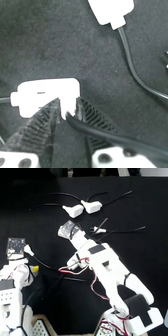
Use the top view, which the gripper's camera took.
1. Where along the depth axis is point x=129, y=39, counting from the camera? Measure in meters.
0.147 m
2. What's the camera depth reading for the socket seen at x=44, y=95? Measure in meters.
0.125 m
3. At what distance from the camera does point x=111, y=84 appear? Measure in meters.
0.151 m
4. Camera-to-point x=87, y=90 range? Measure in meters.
0.148 m
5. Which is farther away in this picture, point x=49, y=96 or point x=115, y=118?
point x=115, y=118
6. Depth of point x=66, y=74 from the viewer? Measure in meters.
0.143 m
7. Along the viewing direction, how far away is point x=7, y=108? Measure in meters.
0.140 m
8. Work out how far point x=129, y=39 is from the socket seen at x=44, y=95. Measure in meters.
0.091 m
